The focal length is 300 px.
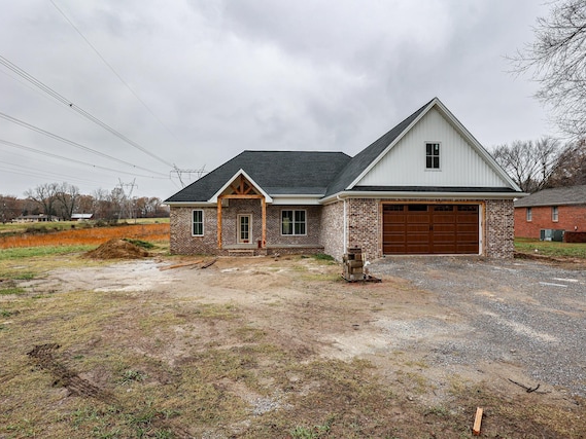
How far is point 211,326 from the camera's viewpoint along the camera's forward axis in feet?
18.6

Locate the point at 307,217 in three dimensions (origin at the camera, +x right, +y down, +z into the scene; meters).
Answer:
(0.88, -0.13, 18.56)

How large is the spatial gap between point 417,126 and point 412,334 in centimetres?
1143

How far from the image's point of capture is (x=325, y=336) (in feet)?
17.2

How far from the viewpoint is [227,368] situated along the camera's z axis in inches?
157

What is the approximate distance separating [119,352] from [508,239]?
16048mm

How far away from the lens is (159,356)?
4375 millimetres

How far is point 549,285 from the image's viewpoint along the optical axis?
30.1 feet

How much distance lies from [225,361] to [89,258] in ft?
53.5

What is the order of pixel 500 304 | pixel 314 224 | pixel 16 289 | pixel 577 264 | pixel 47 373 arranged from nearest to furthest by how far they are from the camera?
pixel 47 373 → pixel 500 304 → pixel 16 289 → pixel 577 264 → pixel 314 224

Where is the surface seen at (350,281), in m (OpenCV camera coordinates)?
(1.87, 2.01, 9.77)

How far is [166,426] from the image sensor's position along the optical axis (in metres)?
2.82

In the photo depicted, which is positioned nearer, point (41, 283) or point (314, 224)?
point (41, 283)

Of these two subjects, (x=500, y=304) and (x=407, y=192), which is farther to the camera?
(x=407, y=192)

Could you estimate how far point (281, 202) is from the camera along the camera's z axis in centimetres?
1725

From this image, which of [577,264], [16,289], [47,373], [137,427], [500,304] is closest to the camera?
[137,427]

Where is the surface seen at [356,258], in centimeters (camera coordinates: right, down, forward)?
(211, 130, 995)

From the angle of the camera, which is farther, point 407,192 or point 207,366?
point 407,192

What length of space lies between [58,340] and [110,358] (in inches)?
58.7

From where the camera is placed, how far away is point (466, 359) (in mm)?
4346

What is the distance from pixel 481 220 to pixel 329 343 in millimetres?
12664

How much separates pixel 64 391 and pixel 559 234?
106 feet

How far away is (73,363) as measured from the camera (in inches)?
162
